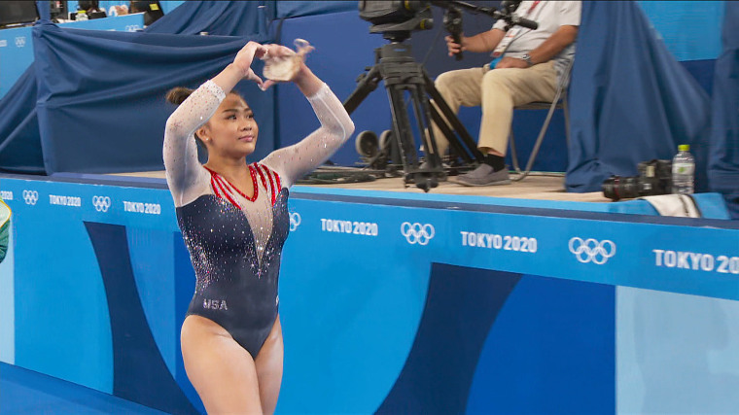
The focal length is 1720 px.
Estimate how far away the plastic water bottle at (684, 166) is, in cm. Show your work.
Edge pixels: (683, 144), (683, 194)
Actual span ≈ 21.4 cm
Span in pixels = 194 − 144 = 50 px
Distance = focal length × actual span ÷ span in pixels = 1720 × 21.4 ÷ 50 = 736.2 cm
